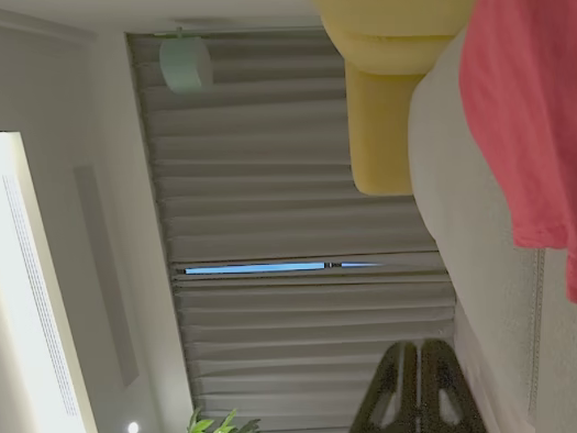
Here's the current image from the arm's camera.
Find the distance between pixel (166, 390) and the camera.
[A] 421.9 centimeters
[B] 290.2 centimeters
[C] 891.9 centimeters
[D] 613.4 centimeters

A

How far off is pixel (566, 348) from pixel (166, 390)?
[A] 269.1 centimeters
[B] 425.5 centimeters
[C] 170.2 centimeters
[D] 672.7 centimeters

B

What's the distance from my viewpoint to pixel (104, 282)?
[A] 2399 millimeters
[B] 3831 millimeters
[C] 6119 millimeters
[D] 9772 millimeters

B

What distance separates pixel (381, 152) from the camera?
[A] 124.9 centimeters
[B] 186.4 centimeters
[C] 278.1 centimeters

C

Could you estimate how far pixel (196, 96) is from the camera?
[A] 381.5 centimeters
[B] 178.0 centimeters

A

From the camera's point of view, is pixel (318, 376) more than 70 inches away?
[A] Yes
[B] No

A

